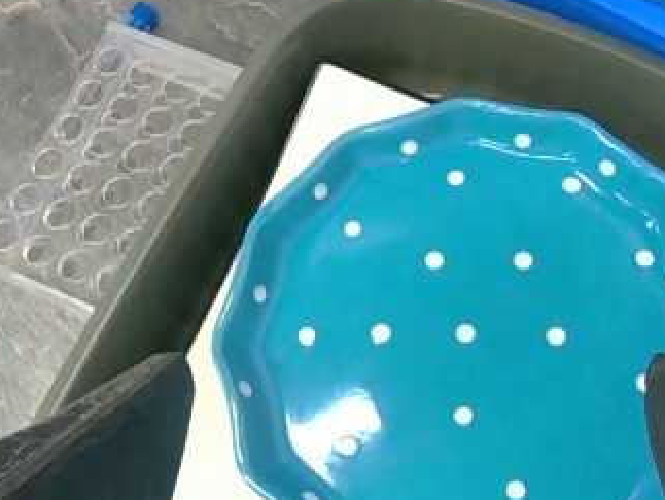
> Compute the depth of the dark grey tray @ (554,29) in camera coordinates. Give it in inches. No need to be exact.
13 in
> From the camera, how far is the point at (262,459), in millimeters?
295 mm
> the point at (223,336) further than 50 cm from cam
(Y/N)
N
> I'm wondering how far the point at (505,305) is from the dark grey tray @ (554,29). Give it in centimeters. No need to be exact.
12 cm
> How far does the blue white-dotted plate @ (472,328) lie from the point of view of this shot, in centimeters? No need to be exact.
31 cm
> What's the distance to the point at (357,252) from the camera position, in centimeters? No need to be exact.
33 cm
